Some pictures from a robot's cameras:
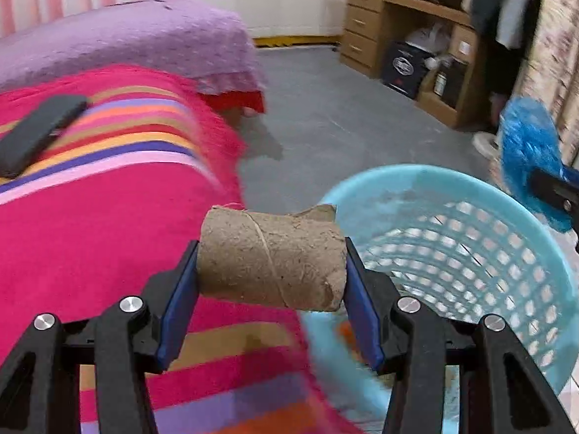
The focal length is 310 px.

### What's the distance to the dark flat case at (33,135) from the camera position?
0.267 m

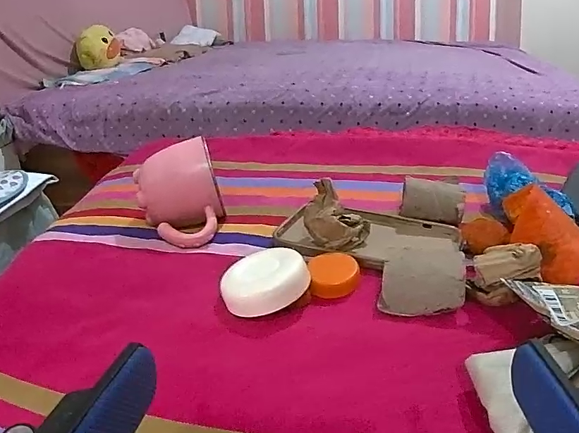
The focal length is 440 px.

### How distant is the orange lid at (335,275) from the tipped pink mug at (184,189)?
0.154 m

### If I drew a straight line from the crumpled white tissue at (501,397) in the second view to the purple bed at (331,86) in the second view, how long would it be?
1.042 m

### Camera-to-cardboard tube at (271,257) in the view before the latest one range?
0.103 m

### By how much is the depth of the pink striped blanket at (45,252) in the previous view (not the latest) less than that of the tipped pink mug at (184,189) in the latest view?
0.188 m

